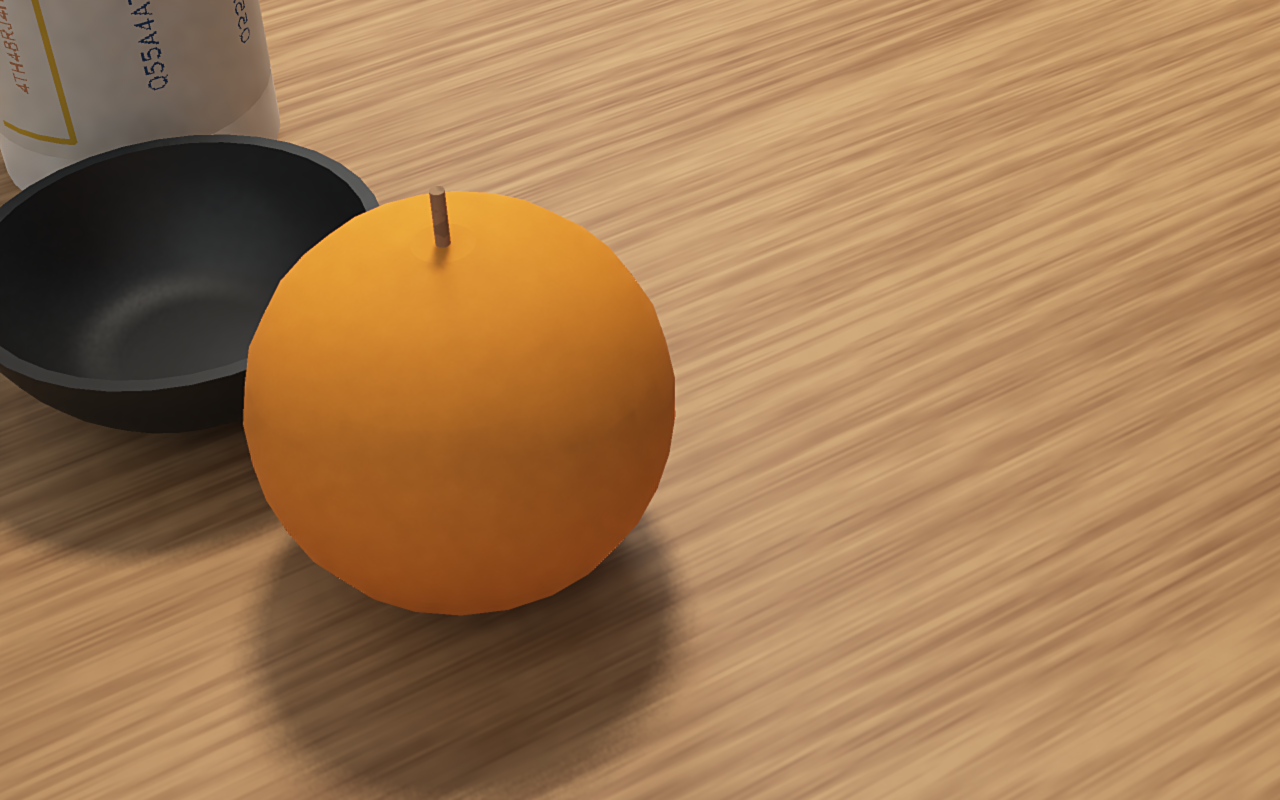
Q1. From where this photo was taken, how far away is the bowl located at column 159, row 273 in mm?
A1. Around 380mm.

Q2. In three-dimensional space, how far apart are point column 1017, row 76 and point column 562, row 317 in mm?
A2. Around 210mm.

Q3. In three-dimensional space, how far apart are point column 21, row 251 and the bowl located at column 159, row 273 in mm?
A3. Around 30mm.

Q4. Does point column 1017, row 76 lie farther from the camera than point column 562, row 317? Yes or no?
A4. Yes.

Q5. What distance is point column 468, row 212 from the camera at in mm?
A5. Around 290mm.

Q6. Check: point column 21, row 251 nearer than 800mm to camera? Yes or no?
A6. Yes.

